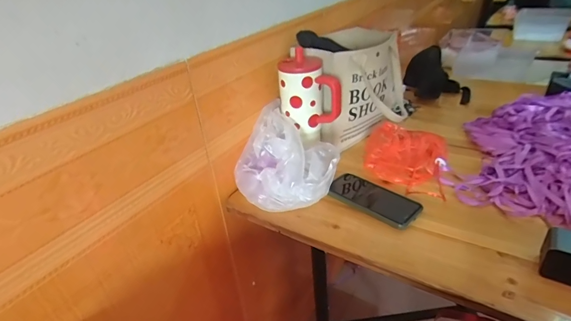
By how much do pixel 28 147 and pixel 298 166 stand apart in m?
0.369

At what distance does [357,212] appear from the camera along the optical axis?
608 millimetres

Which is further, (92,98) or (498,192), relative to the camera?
(498,192)

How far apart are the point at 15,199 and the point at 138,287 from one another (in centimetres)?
24.1

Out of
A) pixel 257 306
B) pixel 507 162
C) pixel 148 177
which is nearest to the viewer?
pixel 148 177

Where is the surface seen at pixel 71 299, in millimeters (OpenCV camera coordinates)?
(-285, 185, 465)

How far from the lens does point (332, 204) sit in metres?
0.638

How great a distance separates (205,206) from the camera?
2.121 feet

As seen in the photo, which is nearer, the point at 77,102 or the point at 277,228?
the point at 77,102

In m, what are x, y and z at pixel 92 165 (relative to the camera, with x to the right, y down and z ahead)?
(-0.247, 0.006, 0.447)

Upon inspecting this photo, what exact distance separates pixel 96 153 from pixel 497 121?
806mm

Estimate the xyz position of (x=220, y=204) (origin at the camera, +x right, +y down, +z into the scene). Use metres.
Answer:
(-0.127, 0.085, 0.680)

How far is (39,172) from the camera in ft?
1.305

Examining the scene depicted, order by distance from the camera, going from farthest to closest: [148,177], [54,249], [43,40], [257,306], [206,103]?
1. [257,306]
2. [206,103]
3. [148,177]
4. [54,249]
5. [43,40]

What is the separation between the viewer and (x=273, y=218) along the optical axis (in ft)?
2.030

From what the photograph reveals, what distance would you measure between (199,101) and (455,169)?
507 mm

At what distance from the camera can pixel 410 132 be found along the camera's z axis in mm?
787

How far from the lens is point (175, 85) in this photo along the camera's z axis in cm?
53.4

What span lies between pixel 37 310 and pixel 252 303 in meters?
0.528

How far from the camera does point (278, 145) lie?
26.06 inches

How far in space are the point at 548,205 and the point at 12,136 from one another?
75.8cm

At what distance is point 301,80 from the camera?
0.647 meters

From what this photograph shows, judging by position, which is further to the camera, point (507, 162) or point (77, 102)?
point (507, 162)
